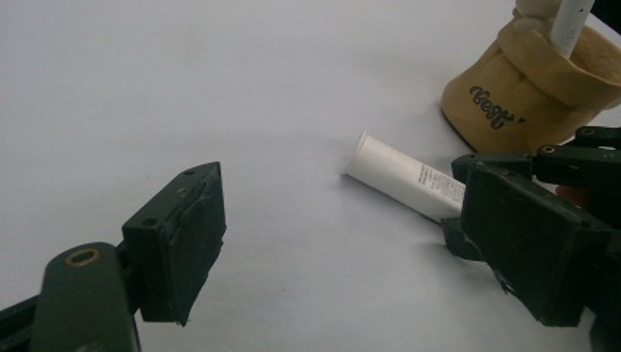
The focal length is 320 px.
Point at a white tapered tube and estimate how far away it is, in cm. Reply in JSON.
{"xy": [396, 173], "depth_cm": 16.6}
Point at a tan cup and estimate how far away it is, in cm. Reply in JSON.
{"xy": [529, 94], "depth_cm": 18.2}
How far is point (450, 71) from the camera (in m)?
0.28
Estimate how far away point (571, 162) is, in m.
0.14
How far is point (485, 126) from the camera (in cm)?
20.7
